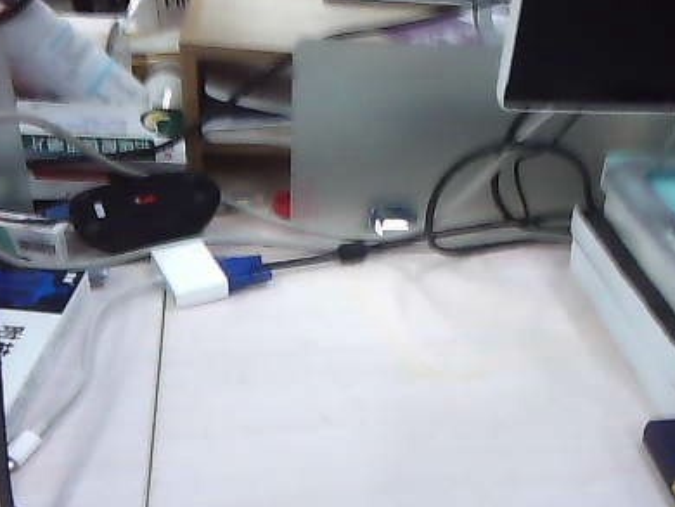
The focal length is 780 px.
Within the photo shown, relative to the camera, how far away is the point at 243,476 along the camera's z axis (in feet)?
1.45

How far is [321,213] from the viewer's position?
0.68m

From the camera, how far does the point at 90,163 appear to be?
653mm

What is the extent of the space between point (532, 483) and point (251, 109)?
403 mm

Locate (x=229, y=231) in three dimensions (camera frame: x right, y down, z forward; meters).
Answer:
(-0.089, -0.018, 0.664)

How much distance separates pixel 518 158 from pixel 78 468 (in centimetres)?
41.0

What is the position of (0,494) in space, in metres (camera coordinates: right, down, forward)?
(-0.164, 0.118, 0.396)

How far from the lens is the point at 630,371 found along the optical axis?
535 mm

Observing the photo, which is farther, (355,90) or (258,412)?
(355,90)

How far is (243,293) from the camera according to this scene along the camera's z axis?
0.60 meters

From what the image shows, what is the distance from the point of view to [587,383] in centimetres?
52.2

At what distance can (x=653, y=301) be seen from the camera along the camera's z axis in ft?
1.71

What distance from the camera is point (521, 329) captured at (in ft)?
1.87

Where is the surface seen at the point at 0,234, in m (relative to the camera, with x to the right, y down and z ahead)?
(-0.247, -0.013, 0.606)

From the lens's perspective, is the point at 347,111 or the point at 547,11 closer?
the point at 547,11

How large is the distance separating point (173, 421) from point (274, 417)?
5.9 centimetres

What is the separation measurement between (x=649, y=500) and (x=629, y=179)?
241 mm

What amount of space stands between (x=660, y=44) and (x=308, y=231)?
0.32 meters

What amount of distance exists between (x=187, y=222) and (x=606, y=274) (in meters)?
0.33

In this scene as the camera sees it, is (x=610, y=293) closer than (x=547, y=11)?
No

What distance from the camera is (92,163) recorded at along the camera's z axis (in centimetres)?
65.2
